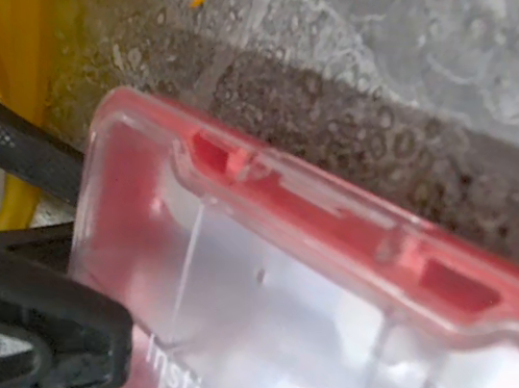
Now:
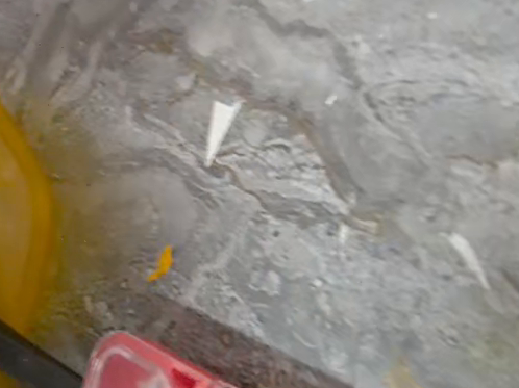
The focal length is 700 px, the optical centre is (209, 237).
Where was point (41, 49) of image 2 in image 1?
out of view
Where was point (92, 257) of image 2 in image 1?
out of view
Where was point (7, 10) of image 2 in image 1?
out of view
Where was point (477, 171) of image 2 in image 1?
out of view
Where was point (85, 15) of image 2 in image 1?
out of view
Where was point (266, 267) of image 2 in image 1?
out of view
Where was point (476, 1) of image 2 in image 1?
out of view
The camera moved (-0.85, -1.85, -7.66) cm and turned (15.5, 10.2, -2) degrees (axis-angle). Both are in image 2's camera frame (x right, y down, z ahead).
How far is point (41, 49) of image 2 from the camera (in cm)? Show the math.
Match in image 1: out of view, so can't triangulate
Depth by eye ~ 27.9 cm
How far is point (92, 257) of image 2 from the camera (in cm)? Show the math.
Match in image 1: out of view, so can't triangulate
Depth by eye ~ 24.2 cm
